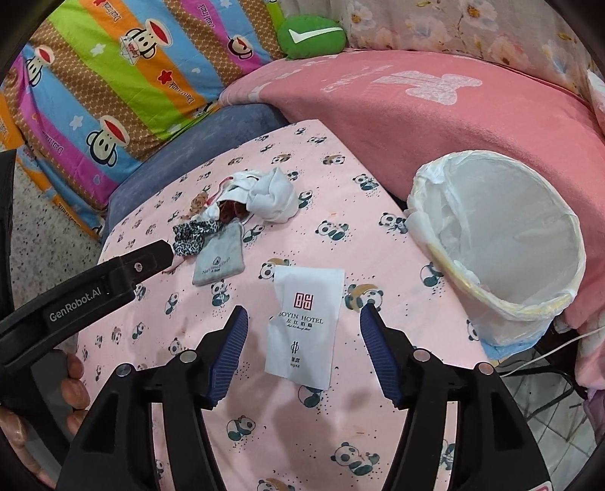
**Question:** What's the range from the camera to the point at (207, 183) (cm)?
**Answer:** Roughly 41.3cm.

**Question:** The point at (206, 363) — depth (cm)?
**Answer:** Roughly 7.4cm.

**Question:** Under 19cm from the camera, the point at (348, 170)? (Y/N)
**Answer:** N.

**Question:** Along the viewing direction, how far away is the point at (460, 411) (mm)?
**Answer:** Roughly 55mm.

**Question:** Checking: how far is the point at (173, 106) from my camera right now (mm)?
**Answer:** Roughly 733mm.

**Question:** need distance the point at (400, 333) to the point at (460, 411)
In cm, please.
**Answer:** Roughly 4.3cm.

